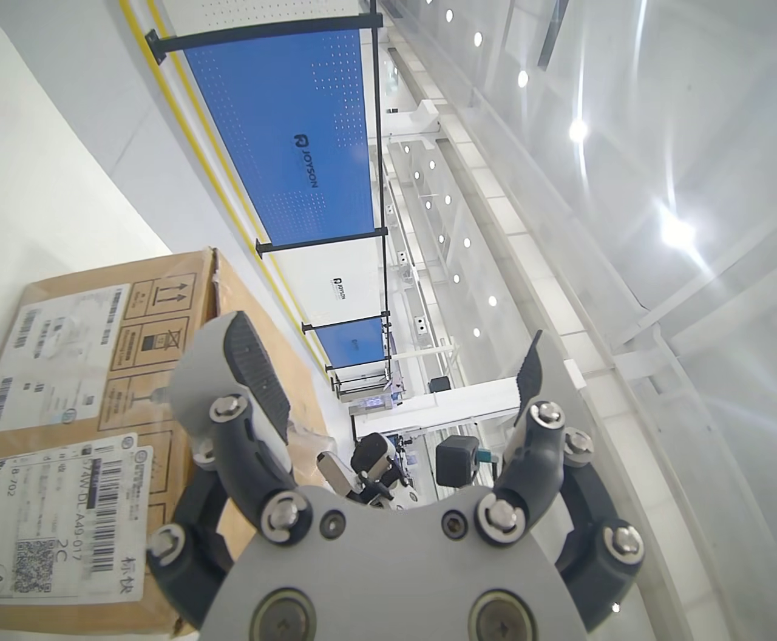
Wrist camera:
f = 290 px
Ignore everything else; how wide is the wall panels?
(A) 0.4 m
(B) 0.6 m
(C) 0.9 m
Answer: C
